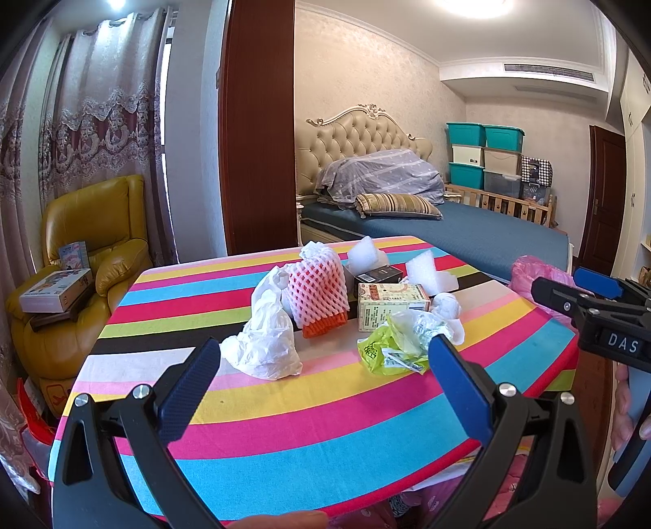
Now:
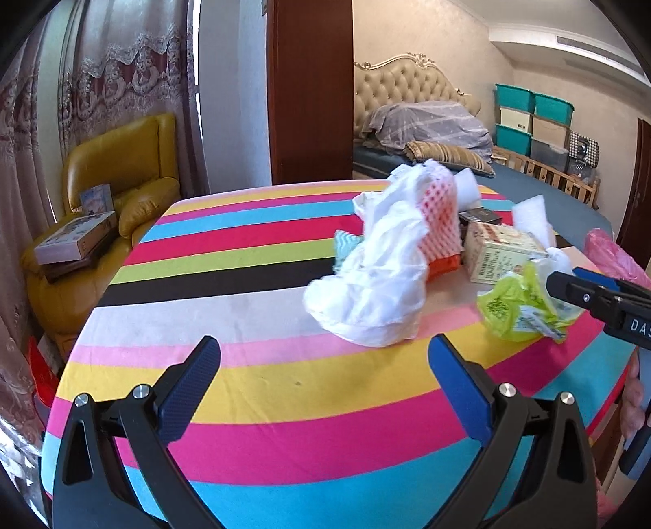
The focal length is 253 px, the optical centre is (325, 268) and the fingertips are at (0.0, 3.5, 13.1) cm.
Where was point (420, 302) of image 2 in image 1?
[286, 351]
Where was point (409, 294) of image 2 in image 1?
[275, 346]
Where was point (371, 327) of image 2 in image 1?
[257, 366]
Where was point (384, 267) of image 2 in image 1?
[259, 330]
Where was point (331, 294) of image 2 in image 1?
[232, 347]
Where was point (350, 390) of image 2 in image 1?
[253, 406]
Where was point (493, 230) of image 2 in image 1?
[377, 289]
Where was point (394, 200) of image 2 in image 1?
[264, 289]
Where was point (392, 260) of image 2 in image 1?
[264, 326]
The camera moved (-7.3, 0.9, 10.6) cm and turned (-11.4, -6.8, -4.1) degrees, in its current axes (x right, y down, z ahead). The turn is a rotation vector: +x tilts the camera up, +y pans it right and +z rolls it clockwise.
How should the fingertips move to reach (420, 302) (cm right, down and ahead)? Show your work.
Match in image 1: (286, 351)
Lens distortion: too large to triangulate
Depth by eye ~ 15.3 cm
Right of the camera ~ 6.1 cm
Down from the camera ~ 2.2 cm
From the fingertips = (right, down, depth) - fingertips = (6.1, 2.2, 15.3) - (0.0, 3.5, 13.1) = (6.1, -1.3, 2.2) cm
Is that point where the fingertips would close? no
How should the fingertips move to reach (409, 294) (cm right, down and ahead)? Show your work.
Match in image 1: (275, 346)
Lens distortion: too large to triangulate
Depth by eye ~ 14.6 cm
Right of the camera ~ 5.0 cm
Down from the camera ~ 1.6 cm
From the fingertips = (right, down, depth) - fingertips = (5.0, 1.6, 14.6) - (0.0, 3.5, 13.1) = (5.0, -1.9, 1.5) cm
Is that point where the fingertips would close? no
